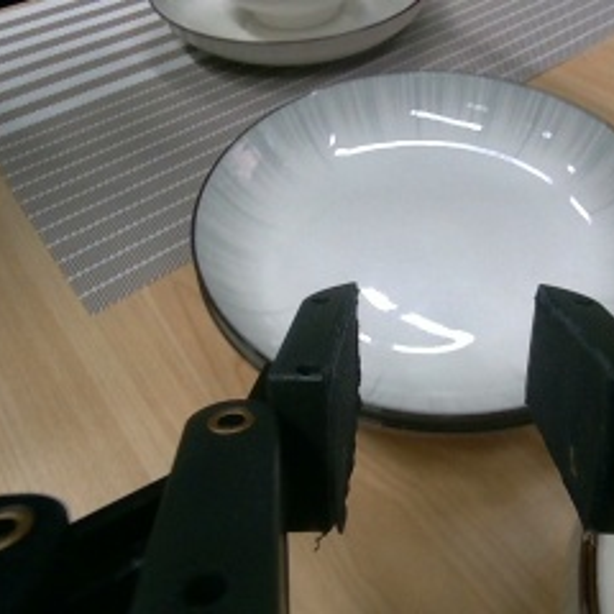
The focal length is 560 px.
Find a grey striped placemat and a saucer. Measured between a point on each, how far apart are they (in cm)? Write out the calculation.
Grey striped placemat: pixel (106, 111), depth ≈ 31.4 cm
Saucer: pixel (216, 39), depth ≈ 30.2 cm
Offset across the image ≈ 7.5 cm
Depth offset = 31.4 − 30.2 = 1.2 cm
Total distance = √(offset across the image² + depth offset²) = √(7.5² + 1.2²) = 7.6 cm
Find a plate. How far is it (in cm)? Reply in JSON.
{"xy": [431, 185], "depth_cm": 25.2}
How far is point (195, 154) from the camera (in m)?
0.29
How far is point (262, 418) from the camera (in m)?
0.07
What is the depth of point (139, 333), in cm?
21.9
